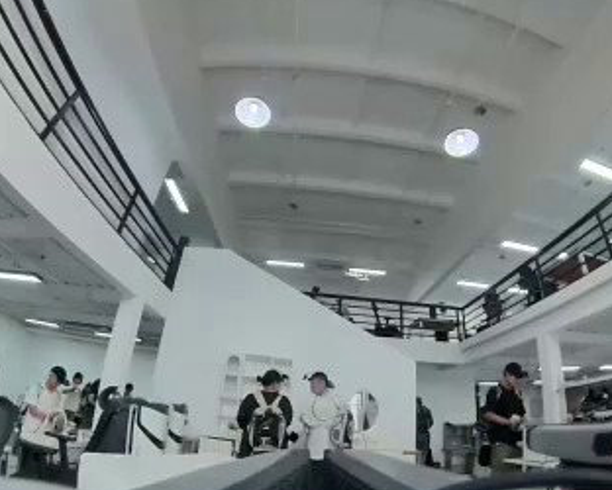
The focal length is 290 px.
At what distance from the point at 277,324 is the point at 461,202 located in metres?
5.56

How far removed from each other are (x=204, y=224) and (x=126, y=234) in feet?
10.66

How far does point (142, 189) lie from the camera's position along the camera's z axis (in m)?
3.88

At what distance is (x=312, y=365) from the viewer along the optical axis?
13.404ft

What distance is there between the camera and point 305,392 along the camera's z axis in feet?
12.65

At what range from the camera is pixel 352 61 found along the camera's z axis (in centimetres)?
472.0

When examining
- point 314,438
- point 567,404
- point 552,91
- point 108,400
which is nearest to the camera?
point 108,400

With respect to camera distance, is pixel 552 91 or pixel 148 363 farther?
pixel 148 363

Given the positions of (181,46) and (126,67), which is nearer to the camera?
(126,67)

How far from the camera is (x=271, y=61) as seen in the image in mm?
4740

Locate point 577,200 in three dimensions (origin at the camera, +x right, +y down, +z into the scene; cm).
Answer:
(645.7, -133.1, 566.4)

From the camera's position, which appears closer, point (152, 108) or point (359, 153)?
point (152, 108)

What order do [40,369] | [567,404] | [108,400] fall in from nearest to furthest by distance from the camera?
1. [108,400]
2. [567,404]
3. [40,369]

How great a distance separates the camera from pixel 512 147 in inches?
211.66

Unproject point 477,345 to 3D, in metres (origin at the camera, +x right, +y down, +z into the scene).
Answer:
(3.580, 1.997, 5.337)

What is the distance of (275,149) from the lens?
635.7 cm

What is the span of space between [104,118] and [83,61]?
0.72m

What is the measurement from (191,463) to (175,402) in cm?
381.5

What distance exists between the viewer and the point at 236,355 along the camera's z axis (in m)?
4.06

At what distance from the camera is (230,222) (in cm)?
766.6

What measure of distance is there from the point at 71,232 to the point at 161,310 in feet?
7.03

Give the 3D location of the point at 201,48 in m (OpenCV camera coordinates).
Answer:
(-1.758, -3.414, 4.596)

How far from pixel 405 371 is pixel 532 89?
5647 mm
